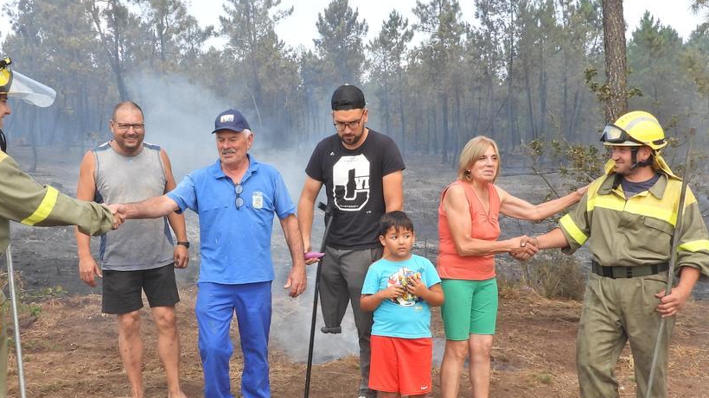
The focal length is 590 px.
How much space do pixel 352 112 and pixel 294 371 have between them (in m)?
2.81

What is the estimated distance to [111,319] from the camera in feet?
24.7

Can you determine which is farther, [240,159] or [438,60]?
[438,60]

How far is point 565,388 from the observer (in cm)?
500

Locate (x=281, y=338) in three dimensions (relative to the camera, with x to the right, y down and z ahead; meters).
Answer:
(-0.97, 1.85, 7.64)

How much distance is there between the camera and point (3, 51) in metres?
39.7

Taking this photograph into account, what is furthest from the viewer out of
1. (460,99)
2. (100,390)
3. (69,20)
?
(460,99)

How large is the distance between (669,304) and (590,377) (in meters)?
0.64

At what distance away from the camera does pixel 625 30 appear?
7936 mm

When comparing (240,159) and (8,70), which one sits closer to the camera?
(8,70)

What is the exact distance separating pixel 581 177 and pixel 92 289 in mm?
7888

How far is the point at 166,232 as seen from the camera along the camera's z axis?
4170mm

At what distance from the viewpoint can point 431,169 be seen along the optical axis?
3997cm

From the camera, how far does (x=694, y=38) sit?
10008mm

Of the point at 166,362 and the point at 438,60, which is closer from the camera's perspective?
the point at 166,362

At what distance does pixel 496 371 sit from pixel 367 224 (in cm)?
224

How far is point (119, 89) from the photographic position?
109 ft

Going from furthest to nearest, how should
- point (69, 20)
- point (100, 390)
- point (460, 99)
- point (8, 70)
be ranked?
1. point (460, 99)
2. point (69, 20)
3. point (100, 390)
4. point (8, 70)

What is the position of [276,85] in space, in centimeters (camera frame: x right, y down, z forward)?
(-564, -806, 4199)

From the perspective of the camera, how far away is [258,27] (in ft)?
129

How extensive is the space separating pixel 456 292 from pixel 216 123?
6.10 feet

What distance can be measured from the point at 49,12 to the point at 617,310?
127 feet

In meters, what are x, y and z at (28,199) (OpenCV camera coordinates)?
(-1.66, 0.00, 2.84)
